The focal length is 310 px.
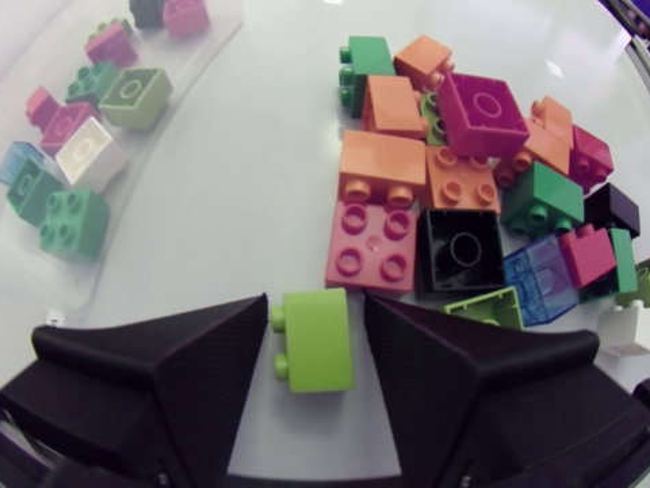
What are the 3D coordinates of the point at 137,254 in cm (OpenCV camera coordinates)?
(-8.9, 0.6, 12.7)

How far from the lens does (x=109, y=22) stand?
2.82 inches

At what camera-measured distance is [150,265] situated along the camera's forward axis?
0.413 feet

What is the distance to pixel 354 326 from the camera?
12.0cm

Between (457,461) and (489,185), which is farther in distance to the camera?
(489,185)

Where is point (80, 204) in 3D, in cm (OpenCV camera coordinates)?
(-10.3, -1.5, 9.9)

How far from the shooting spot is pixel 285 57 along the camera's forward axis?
0.16m

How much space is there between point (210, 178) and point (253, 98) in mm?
54

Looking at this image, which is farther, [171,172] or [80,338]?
[171,172]

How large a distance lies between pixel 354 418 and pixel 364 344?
31 mm

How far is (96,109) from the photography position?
0.09 m

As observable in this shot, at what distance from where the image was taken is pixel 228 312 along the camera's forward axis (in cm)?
7.7

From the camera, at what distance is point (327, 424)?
10.8 cm

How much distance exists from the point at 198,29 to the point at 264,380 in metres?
0.18

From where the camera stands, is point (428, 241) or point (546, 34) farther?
point (546, 34)

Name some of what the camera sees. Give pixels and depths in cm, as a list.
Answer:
- pink brick (371, 244): 10.9 cm
- lime brick (317, 343): 8.8 cm
- black brick (461, 251): 11.2 cm

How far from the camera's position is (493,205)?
0.372 feet

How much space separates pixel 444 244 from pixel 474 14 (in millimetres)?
233
